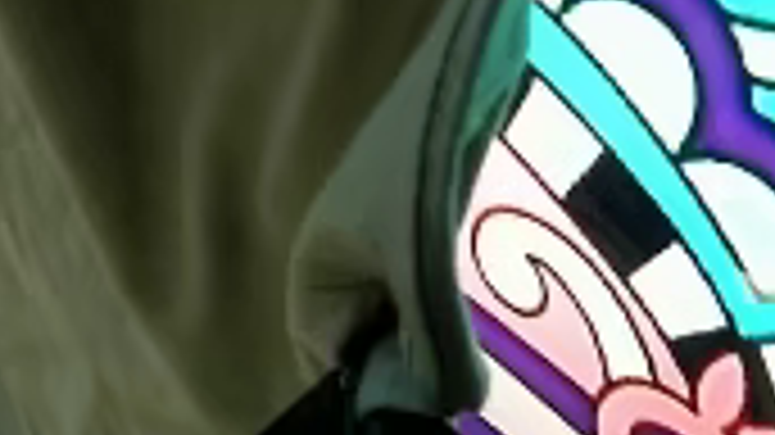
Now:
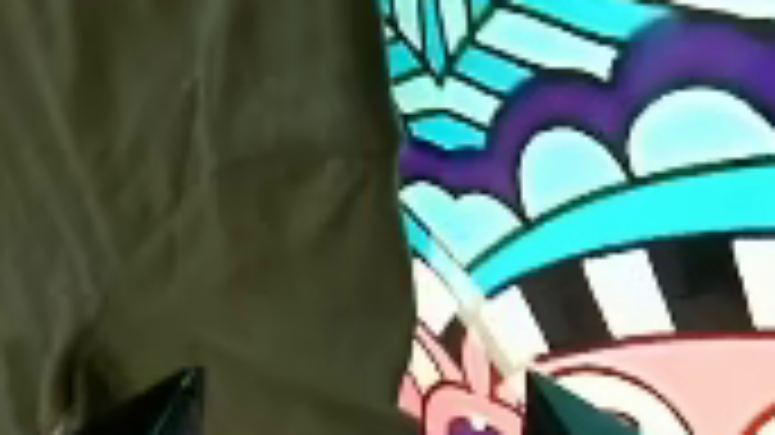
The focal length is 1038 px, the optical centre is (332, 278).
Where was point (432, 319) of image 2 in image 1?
[682, 323]
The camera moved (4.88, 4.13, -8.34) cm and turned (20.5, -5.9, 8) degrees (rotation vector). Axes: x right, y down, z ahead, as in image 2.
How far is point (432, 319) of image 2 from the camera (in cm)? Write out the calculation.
Same point in image 1: (682, 323)
Lens distortion: small
With the camera's turn undone = (682, 323) rotated by (-20.5, 5.9, -8) degrees = (871, 662)
Parallax in x = 871 - 432 = 439 px
Pixels from centre = 871 - 332 = 539 px
Depth = (focal length · move right - pixels from centre · move ahead) / parallax = (1038 · 4.88 - 539 · (-8.34)) / 439 = (5065.44 - (-4495.26)) / 439 = 9560.7 / 439 = 21.8 cm
